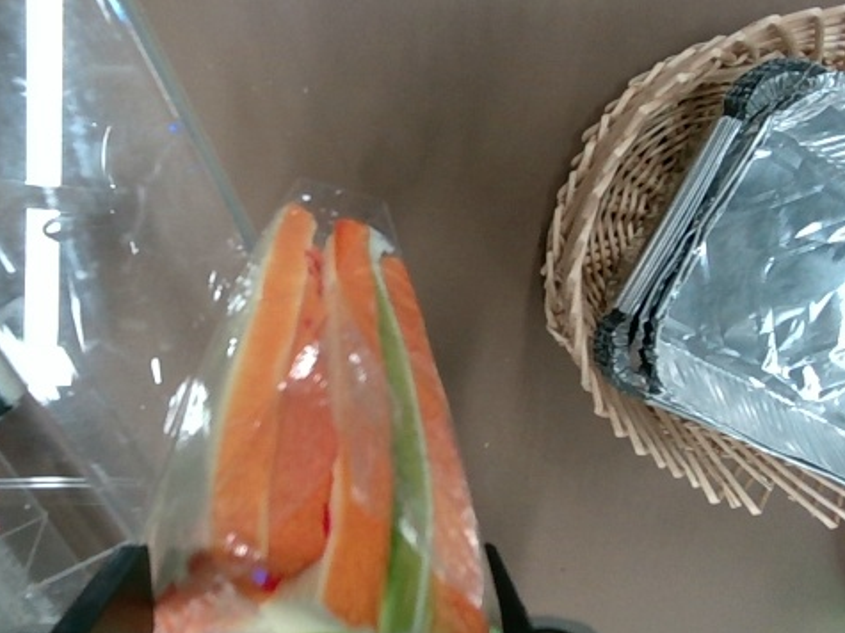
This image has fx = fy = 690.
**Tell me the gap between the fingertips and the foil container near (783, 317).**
306 millimetres

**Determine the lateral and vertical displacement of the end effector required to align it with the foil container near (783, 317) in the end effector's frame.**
229 millimetres to the right and 34 millimetres up

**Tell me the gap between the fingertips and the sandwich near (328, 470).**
44 millimetres

